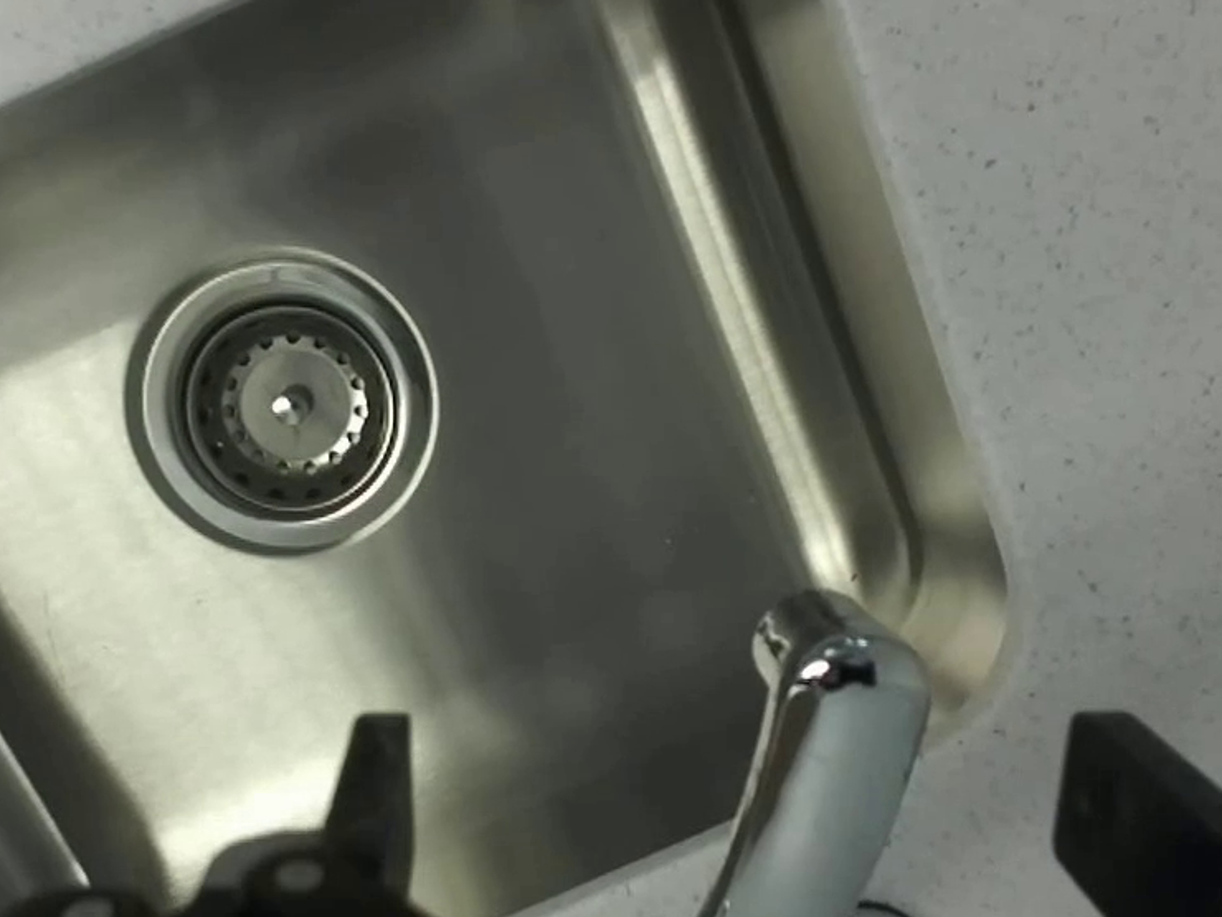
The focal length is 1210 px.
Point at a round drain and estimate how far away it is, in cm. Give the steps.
Pixel: (283, 377)
Opposite edges: (133, 438), (430, 374)
Size in pixels = √((430 - 133)² + (438 - 374)²) = 304 px
True size ≈ 12.1 cm
Distance = focal length × true size / size in pixels = 1210 × 12.1 / 304 = 48.2 cm
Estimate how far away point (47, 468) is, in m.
0.480
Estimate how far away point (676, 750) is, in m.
0.514
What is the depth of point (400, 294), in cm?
47.5
